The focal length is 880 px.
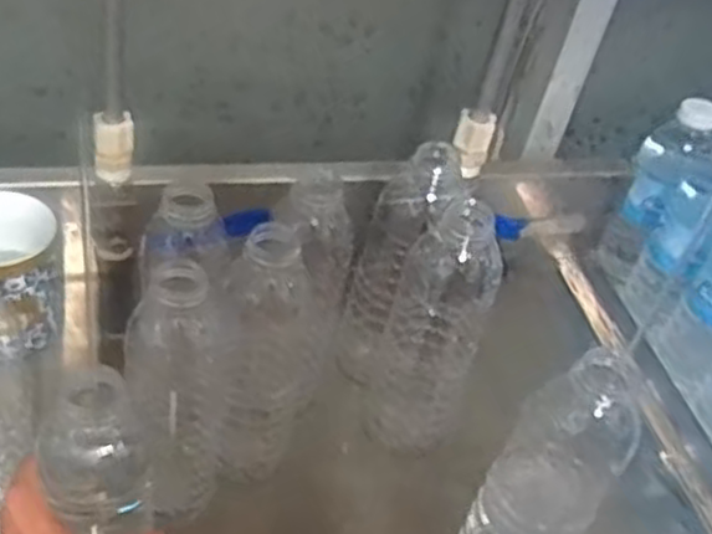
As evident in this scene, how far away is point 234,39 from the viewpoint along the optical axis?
0.714 m

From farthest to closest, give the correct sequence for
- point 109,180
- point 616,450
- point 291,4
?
point 291,4 > point 109,180 > point 616,450

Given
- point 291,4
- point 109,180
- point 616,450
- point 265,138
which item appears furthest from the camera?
point 265,138

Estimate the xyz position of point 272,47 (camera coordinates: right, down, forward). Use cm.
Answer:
(-7.0, -18.1, 73.1)

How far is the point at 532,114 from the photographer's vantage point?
0.786m

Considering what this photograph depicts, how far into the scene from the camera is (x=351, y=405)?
0.672 metres

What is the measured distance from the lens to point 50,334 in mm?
659

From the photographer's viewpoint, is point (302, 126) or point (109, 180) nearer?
point (109, 180)

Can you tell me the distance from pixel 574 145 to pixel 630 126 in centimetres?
6.2

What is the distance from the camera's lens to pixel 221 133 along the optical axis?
2.525ft

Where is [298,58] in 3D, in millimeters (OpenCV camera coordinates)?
(-49, -174, 745)

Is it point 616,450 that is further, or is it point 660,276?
point 660,276

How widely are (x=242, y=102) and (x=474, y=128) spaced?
0.737ft

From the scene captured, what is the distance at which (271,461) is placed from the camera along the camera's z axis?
626 millimetres

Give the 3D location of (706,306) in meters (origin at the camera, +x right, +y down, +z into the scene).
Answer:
(0.265, 0.031, 0.727)

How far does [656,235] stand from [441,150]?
27.2cm

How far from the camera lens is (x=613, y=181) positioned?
78.7 cm

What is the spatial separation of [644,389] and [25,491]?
512 millimetres

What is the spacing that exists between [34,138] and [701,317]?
556 millimetres

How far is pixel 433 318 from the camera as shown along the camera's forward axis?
2.049 ft

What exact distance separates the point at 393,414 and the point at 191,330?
0.227 m

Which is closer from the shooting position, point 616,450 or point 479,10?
point 616,450

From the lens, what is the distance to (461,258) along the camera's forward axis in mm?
552
